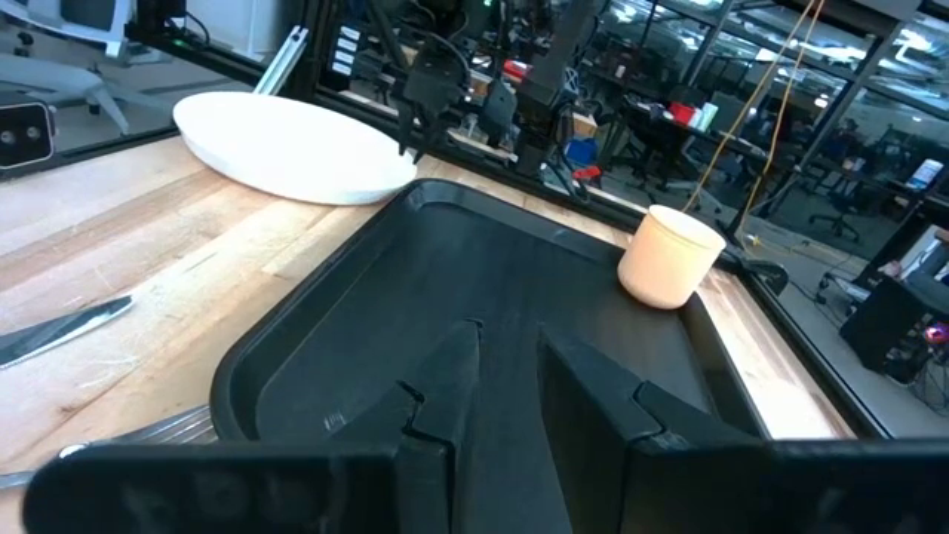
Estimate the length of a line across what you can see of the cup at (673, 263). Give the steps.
Real size ~ 8.3 cm
Edge pixels: (634, 237), (700, 281)
Size in pixels = sqrt((700 - 634)**2 + (281 - 237)**2) = 79 px
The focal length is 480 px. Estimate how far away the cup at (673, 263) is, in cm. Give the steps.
Distance = focal length * real size / size in pixels = 480 * 8.3 / 79 = 50.4 cm
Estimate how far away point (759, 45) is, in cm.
289.4
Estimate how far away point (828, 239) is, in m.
3.510
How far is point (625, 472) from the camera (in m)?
0.061
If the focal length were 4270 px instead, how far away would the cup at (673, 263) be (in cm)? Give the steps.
Distance = focal length * real size / size in pixels = 4270 * 8.3 / 79 = 448.6 cm
